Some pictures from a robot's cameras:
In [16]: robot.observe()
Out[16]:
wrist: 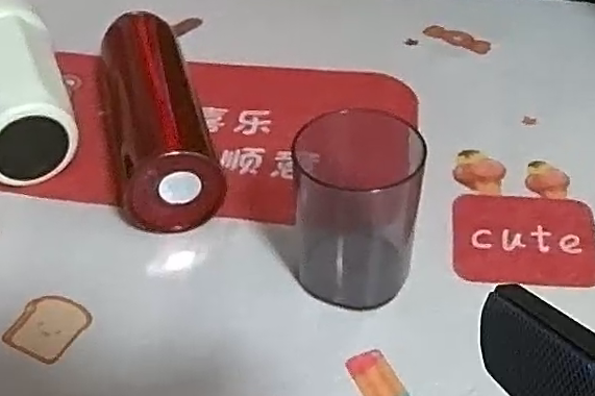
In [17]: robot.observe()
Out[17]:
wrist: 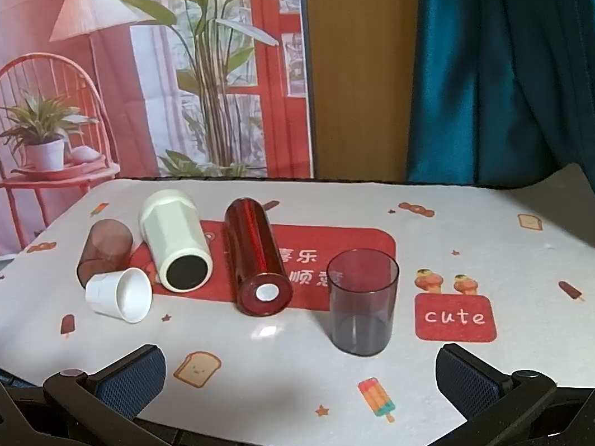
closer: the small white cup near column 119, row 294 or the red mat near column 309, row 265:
The small white cup
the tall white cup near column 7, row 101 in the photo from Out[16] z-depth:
486 millimeters
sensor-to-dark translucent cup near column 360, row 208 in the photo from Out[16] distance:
370 millimeters
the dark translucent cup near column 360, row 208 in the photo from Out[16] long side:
108 millimeters
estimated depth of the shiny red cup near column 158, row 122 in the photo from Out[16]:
489 millimeters
